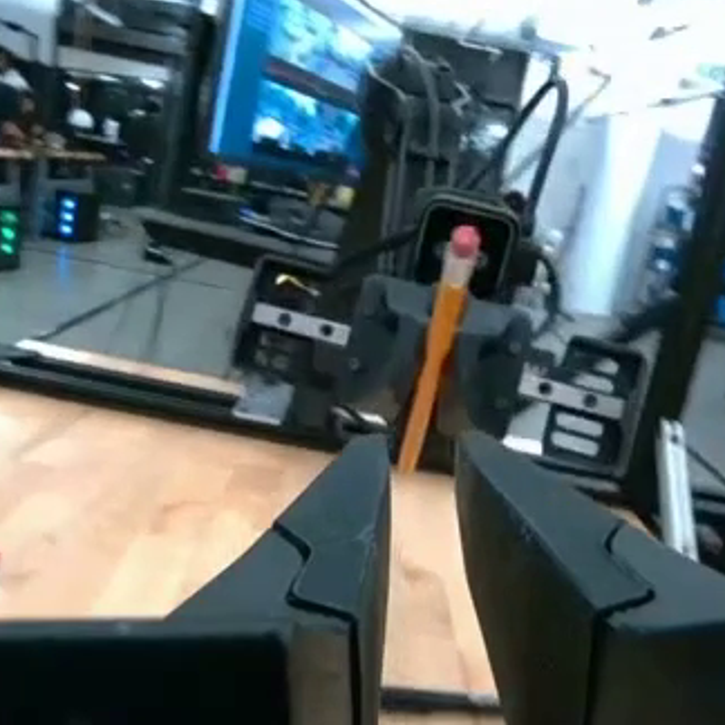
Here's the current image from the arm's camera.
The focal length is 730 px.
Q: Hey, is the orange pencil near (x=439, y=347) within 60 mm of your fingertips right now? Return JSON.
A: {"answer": false}
